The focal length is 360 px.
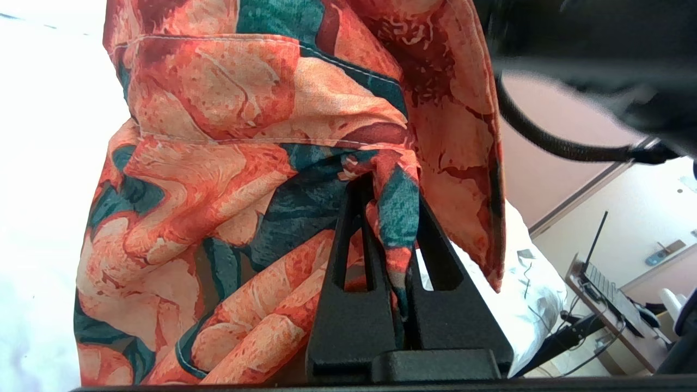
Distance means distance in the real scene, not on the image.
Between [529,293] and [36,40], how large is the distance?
1.459 metres

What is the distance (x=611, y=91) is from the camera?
0.431 feet

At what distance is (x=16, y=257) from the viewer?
37.1 centimetres

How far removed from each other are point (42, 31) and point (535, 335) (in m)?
1.423

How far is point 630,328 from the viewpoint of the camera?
3.347 ft

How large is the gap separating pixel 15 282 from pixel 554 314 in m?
1.477

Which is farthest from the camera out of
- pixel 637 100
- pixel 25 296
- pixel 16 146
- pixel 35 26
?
pixel 35 26

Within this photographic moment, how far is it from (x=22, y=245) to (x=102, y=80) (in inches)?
16.20

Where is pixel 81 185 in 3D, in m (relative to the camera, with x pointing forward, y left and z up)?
(0.479, 0.368, 0.019)

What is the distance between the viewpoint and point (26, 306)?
1.124 ft

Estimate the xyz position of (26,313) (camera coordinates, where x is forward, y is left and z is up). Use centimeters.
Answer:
(33.7, 31.3, -11.0)

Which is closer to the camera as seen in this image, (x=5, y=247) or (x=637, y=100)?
(x=637, y=100)

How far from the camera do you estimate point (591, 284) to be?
1.086m

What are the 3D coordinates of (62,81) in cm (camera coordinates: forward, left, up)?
(59.9, 49.3, 20.4)

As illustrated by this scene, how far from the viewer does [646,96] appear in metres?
0.129

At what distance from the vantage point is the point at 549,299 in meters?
1.307

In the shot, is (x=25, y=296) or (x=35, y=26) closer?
(x=25, y=296)

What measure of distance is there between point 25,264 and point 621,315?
139.0 centimetres

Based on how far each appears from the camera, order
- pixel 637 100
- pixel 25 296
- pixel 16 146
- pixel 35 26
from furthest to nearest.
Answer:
1. pixel 35 26
2. pixel 16 146
3. pixel 25 296
4. pixel 637 100

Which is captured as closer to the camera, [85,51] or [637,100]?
[637,100]

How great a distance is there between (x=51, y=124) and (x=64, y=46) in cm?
25.5

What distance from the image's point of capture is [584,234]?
105.99 inches

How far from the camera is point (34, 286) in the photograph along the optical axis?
36.1 centimetres
